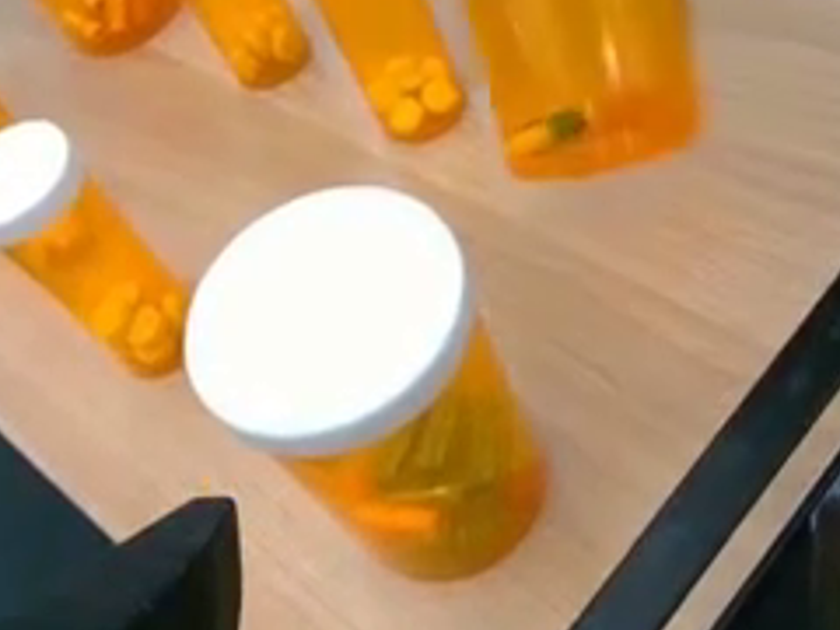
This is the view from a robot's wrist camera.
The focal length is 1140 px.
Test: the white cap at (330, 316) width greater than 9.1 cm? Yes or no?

No

